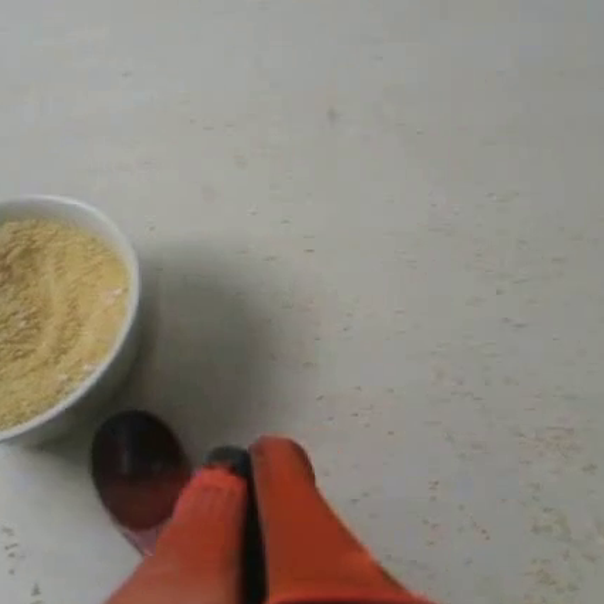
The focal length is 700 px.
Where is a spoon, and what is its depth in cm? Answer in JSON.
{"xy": [141, 467], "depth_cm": 29.0}
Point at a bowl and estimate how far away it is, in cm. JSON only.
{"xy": [91, 396], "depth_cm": 27.6}
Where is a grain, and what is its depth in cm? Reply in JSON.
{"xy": [14, 318], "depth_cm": 31.2}
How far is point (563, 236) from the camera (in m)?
0.322
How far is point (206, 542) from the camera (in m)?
0.085
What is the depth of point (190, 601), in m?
0.072
